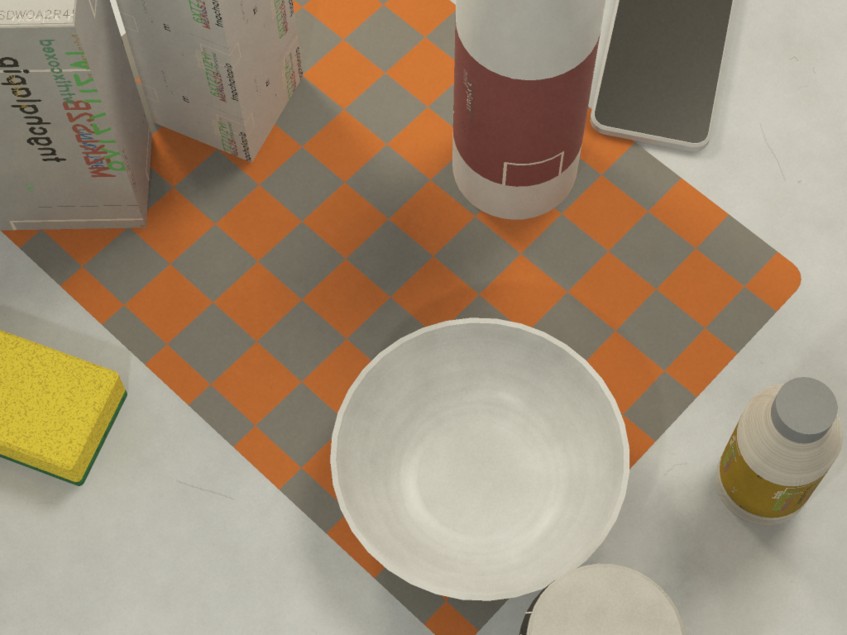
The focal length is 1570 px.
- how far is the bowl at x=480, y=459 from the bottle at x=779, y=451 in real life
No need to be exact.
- Close to 17 cm.
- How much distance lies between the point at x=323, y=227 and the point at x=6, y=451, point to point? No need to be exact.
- approx 22 cm
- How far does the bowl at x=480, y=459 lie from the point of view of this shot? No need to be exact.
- 87 cm, roughly.
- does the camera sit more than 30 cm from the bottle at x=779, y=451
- yes
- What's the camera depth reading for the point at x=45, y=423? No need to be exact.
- Its depth is about 85 cm.
